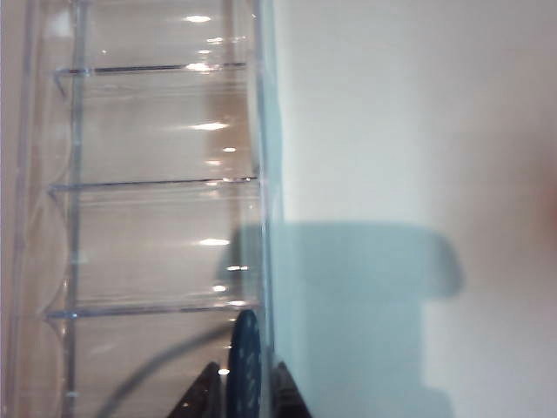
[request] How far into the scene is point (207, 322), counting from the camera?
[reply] 135 mm.
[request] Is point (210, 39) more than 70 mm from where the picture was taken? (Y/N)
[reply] Y.
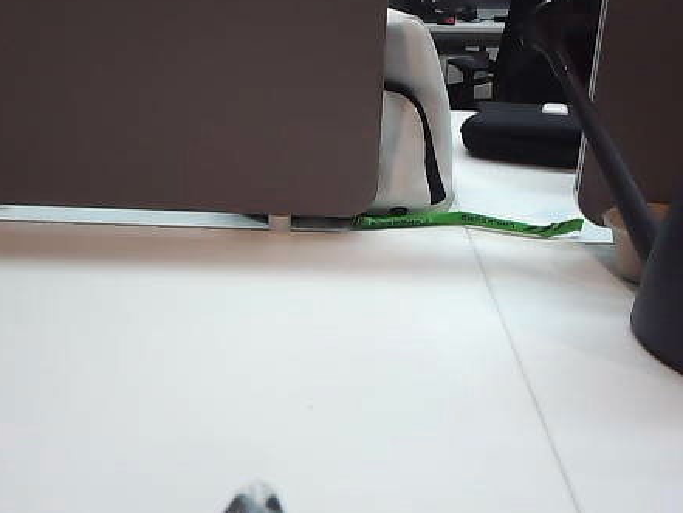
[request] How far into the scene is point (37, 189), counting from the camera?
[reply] 712 mm.
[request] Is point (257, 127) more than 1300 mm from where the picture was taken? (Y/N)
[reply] N.
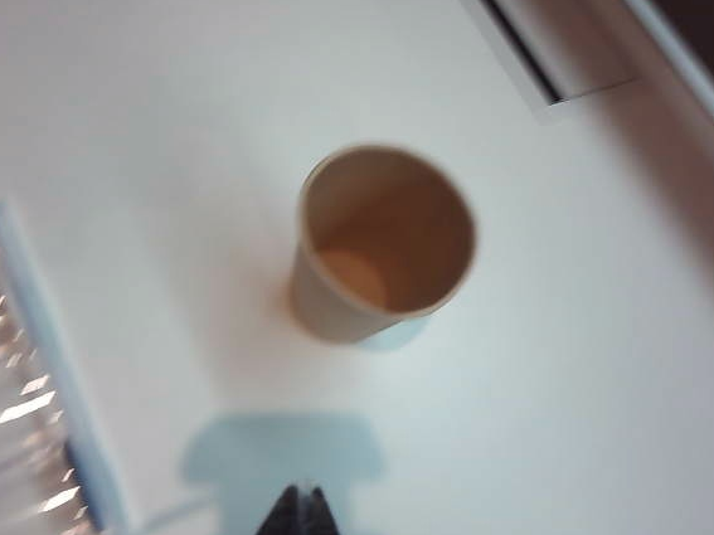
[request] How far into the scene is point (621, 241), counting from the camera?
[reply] 374 mm.
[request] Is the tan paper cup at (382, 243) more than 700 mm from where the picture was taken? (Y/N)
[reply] N.
